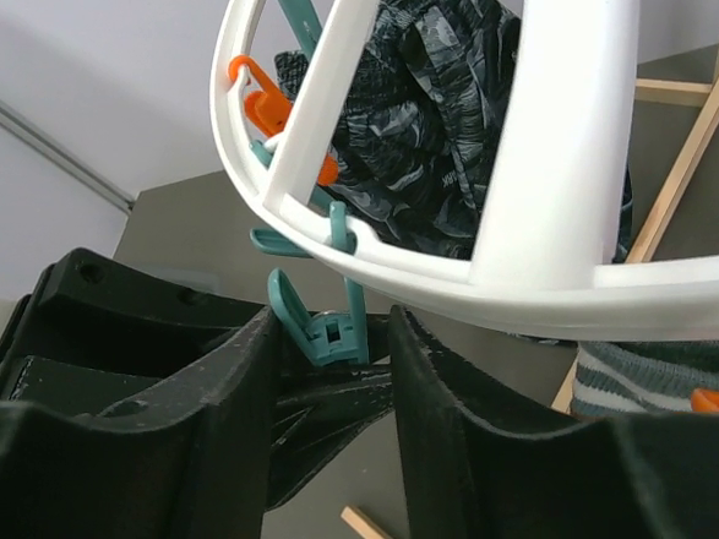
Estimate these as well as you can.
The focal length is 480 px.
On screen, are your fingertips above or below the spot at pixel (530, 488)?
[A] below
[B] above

B

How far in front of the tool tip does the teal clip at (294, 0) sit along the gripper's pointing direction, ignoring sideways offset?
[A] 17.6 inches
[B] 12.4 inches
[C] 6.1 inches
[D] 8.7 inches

C

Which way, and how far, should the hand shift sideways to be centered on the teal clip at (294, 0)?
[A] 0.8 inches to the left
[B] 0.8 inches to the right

A

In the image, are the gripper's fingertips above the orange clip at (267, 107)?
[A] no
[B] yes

A

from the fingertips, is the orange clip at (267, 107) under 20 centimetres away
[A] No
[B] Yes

B

